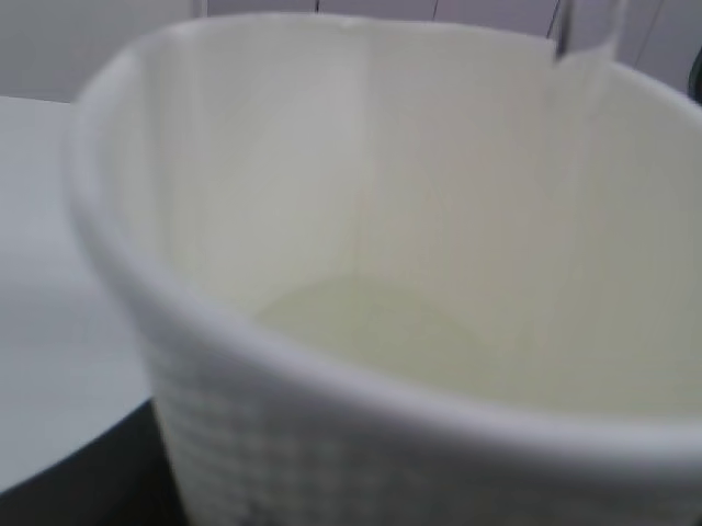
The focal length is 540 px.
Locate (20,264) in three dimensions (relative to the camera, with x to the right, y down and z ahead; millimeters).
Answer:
(-192, 11, 317)

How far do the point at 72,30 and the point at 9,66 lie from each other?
0.080 metres

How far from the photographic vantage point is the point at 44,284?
1.006ft

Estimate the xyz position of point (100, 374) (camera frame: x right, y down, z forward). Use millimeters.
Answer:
(-120, 62, 261)

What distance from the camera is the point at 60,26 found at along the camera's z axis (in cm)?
60.7

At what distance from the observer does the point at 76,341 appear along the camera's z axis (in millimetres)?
276

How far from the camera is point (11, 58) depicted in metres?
0.606

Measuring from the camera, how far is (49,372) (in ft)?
0.845

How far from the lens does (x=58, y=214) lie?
364mm

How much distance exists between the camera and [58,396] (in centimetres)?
24.7

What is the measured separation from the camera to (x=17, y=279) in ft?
1.004

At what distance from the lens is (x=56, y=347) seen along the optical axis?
270mm

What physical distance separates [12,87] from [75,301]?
17.24 inches

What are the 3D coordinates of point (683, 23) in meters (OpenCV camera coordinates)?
(0.617, -0.411, 1.008)

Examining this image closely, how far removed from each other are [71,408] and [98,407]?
0.011 m
